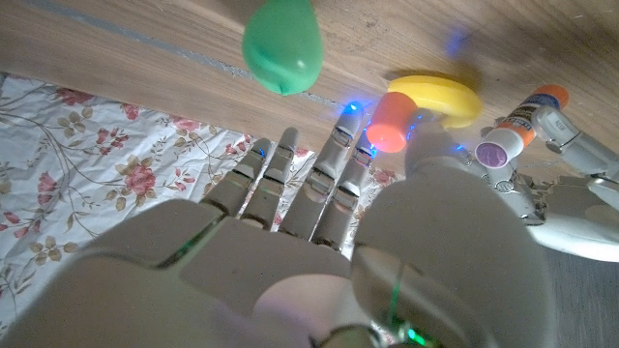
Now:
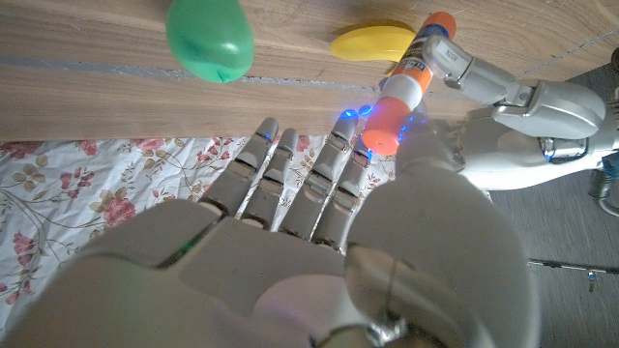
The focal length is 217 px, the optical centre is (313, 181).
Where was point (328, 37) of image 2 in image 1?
[387, 75]
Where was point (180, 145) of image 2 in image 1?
[213, 133]
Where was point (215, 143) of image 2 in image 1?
[245, 140]
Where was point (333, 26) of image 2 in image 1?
[396, 66]
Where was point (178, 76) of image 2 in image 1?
[234, 73]
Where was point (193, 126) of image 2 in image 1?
[231, 119]
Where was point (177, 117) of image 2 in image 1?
[219, 107]
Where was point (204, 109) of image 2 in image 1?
[246, 107]
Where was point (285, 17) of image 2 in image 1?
[353, 47]
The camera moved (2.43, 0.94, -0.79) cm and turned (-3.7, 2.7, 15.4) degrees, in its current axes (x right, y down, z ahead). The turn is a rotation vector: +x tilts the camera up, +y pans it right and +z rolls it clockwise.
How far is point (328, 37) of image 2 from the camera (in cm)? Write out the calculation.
In image 1: (387, 75)
Lens distortion: small, but non-square pixels can throw off triangulation
Depth by eye ≈ 28.3 cm
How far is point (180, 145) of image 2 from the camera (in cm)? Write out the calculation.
In image 1: (213, 133)
Lens distortion: small
With the camera's turn undone = (213, 133) rotated by (3.7, -2.7, -15.4) degrees = (188, 148)
Disparity in x = 188 - 180 = 8 px, too small to triangulate
Depth by eye ≈ 52.3 cm
